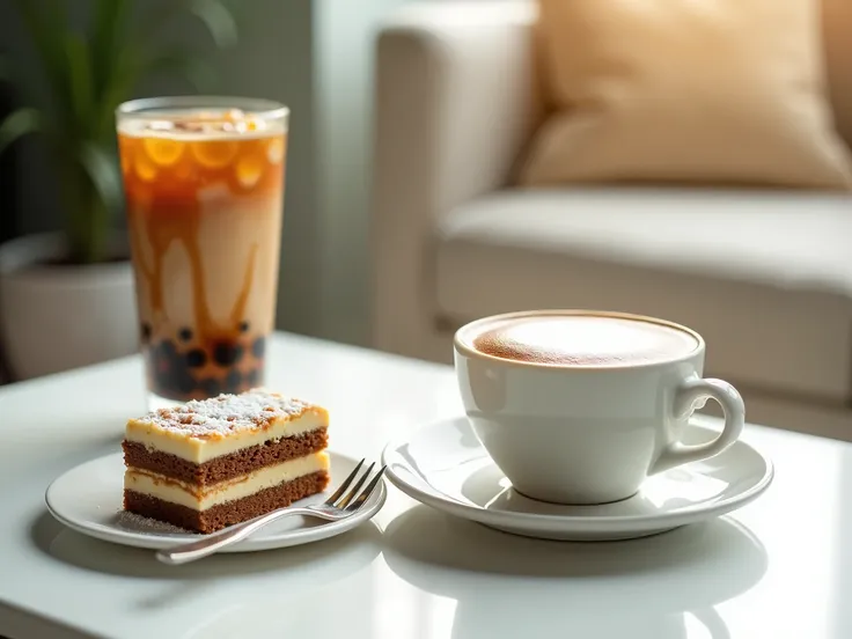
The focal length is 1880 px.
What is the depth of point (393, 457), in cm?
79.0
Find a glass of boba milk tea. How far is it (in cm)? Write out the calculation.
Location: (203, 239)
Opposite edges: (203, 97), (203, 396)
Span in pixels = 396 - 97 = 299 px
True span ≈ 14.4 cm
Distance = focal length · true span / span in pixels = 1880 · 14.4 / 299 = 90.5 cm
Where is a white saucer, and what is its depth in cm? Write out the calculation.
Location: (500, 507)
Opposite edges: (389, 476), (764, 490)
Span in pixels = √((764 - 389)² + (490 - 476)²) = 375 px
True span ≈ 15.4 cm
Distance = focal length · true span / span in pixels = 1880 · 15.4 / 375 = 77.2 cm
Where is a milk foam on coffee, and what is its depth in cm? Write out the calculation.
Location: (581, 340)
Opposite edges: (475, 338), (697, 343)
Span in pixels = √((697 - 475)² + (343 - 338)²) = 222 px
True span ≈ 9.1 cm
Distance = focal length · true span / span in pixels = 1880 · 9.1 / 222 = 77.1 cm
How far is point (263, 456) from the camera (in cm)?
76.2
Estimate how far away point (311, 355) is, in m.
1.039
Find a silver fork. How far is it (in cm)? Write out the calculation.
Location: (254, 524)
Opposite edges: (161, 559), (383, 474)
Span in pixels = √((383 - 161)² + (559 - 474)²) = 238 px
True span ≈ 9.1 cm
Distance = focal length · true span / span in pixels = 1880 · 9.1 / 238 = 71.9 cm
